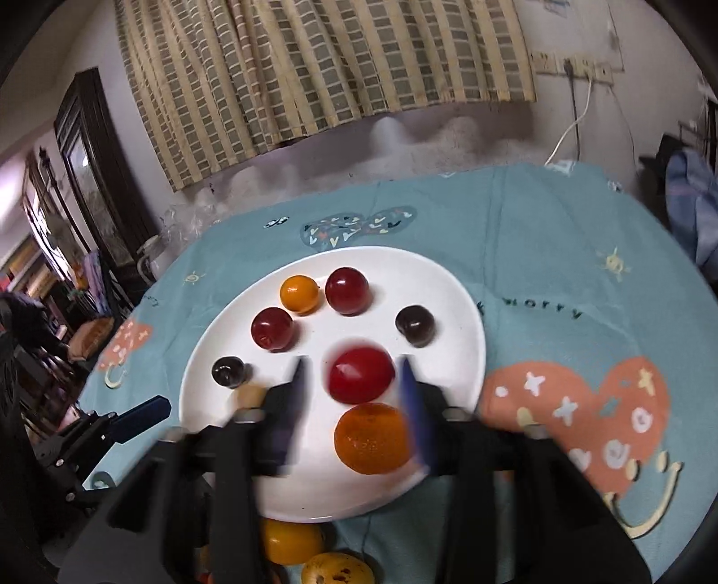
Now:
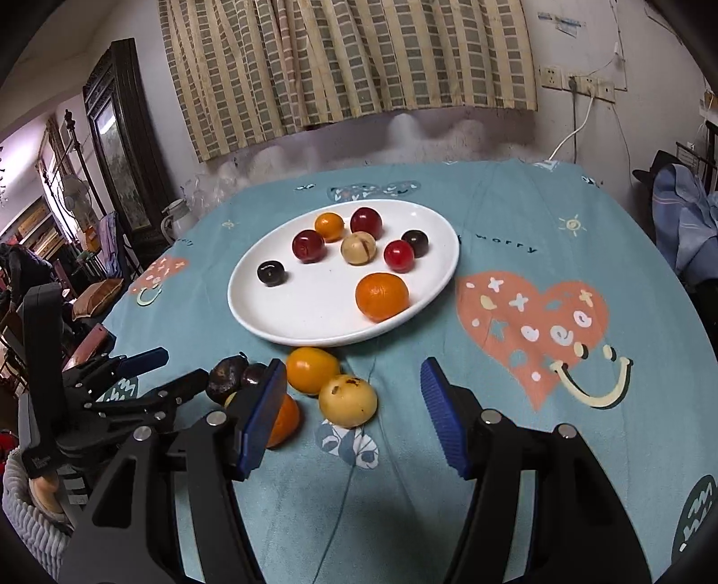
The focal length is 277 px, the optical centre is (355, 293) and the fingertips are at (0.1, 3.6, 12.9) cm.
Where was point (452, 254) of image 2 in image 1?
[475, 347]
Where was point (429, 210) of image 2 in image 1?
[432, 265]
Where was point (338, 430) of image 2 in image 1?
out of view
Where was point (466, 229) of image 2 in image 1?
[487, 288]
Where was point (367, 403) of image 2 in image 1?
out of view
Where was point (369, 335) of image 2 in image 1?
[362, 509]
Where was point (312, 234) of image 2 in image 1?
[274, 315]
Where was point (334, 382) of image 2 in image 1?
[318, 571]
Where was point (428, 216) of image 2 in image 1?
[431, 277]
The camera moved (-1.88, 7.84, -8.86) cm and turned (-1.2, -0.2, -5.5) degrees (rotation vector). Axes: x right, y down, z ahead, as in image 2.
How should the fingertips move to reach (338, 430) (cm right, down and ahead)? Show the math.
Same point in image 1: out of view, so can't triangulate
Depth ≈ 17.6 cm
Right of the camera ≈ -1.2 cm
Down from the camera ≈ 9.6 cm
Offset = (right, down, depth) - fingertips = (-1.2, 9.6, 17.6) - (0.1, 3.6, 12.9) = (-1.3, 6.0, 4.7) cm
Between the fingers? no
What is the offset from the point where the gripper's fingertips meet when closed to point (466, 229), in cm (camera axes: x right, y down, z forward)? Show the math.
Same point in image 1: (487, 288)
Lens distortion: too large to triangulate
Depth ≈ 31.4 cm
Right of the camera ≈ 13.6 cm
Down from the camera ≈ -7.9 cm
Offset = (right, down, depth) - fingertips = (13.6, -7.9, 31.4) - (0.1, 3.6, 12.9) = (13.5, -11.5, 18.5) cm
Between the fingers? no
